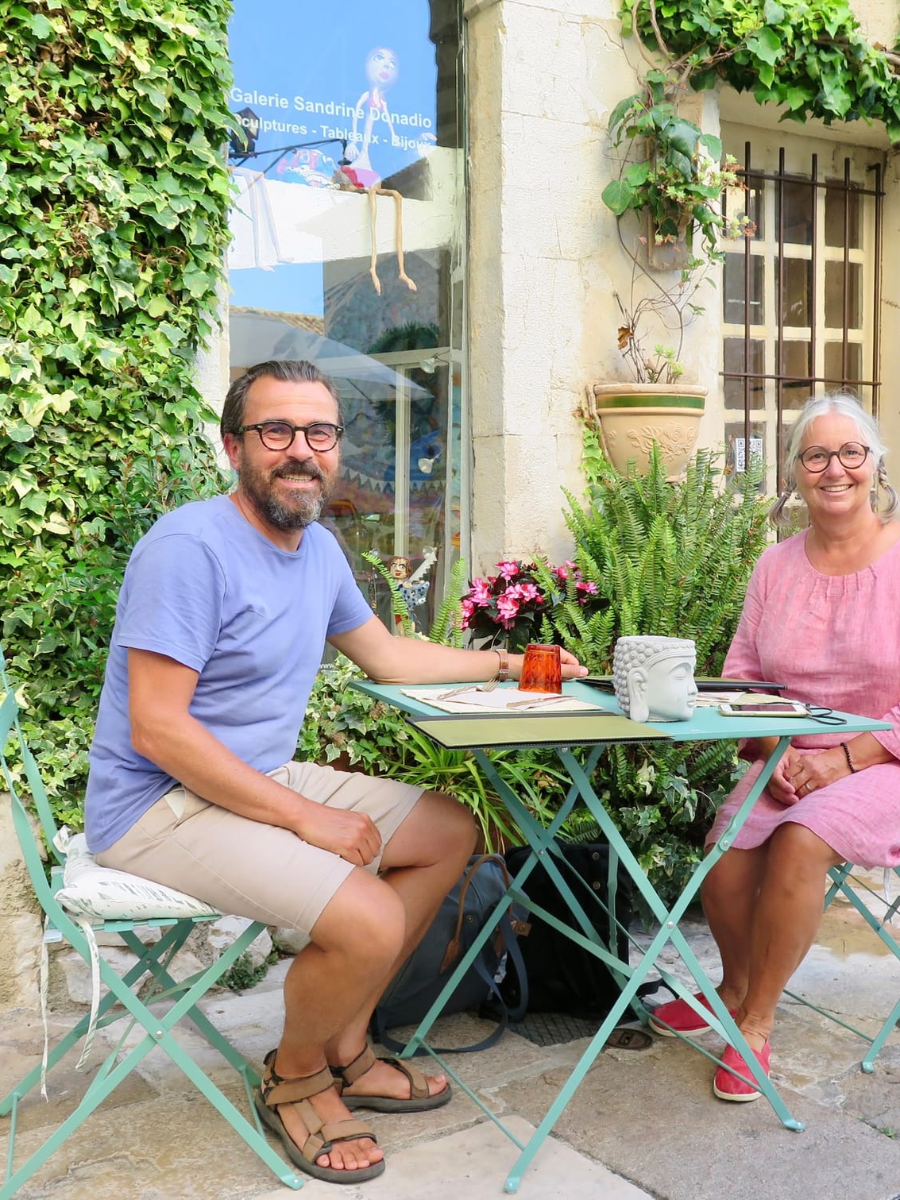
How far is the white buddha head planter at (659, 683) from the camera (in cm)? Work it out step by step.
Opposite edges: (654, 635), (654, 720)
Physical span ≈ 16.8 cm
Apparent span = 720 − 635 = 85 px
Focal length ≈ 1360 px
Depth = focal length × physical span / apparent span = 1360 × 16.8 / 85 = 268.8 cm
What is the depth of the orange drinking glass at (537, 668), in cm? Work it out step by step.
Opposite edges: (540, 643), (540, 692)
Physical span ≈ 10.8 cm
Apparent span = 692 − 643 = 49 px
Depth = focal length × physical span / apparent span = 1360 × 10.8 / 49 = 299.8 cm
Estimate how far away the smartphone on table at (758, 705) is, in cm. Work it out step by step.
Opposite edges: (720, 707), (807, 709)
Physical span ≈ 18.5 cm
Apparent span = √((807 − 720)² + (709 − 707)²) = 87 px
Depth = focal length × physical span / apparent span = 1360 × 18.5 / 87 = 289.2 cm
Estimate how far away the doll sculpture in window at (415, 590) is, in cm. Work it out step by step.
Opposite edges: (402, 555), (402, 633)
Physical span ≈ 28.5 cm
Apparent span = 633 − 555 = 78 px
Depth = focal length × physical span / apparent span = 1360 × 28.5 / 78 = 496.9 cm
